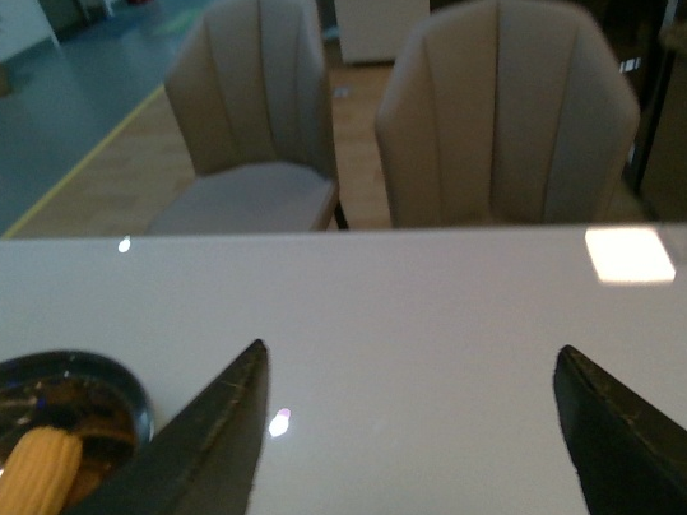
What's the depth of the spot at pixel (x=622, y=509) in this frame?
It's roughly 7.7 cm from the lens.
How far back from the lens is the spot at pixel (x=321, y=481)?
It's roughly 46.9 cm from the lens.
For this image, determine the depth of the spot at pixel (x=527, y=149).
Depth: 102.2 cm.
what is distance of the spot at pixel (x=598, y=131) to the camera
The spot at pixel (x=598, y=131) sits about 92.0 cm away.
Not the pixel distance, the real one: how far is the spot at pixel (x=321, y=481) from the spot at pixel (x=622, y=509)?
About 43.1 cm, straight-line.
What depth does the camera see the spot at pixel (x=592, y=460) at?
Roughly 8.4 cm.
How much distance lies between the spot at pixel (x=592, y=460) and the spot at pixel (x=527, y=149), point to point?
Roughly 102.8 cm in a straight line.
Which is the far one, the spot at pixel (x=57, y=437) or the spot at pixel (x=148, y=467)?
Probably the spot at pixel (x=57, y=437).
